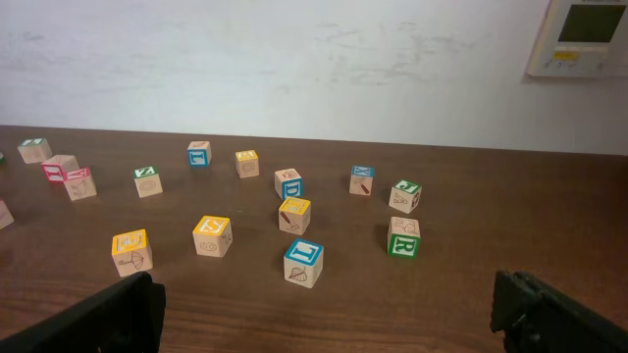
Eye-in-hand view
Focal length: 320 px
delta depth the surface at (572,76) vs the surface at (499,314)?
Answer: Looks like 0.436 m.
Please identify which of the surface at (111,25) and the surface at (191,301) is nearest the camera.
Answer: The surface at (191,301), it seems.
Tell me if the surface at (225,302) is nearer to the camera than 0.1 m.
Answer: No
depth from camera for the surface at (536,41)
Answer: Around 0.509 m.
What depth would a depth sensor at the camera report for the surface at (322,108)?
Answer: Approximately 0.597 m.
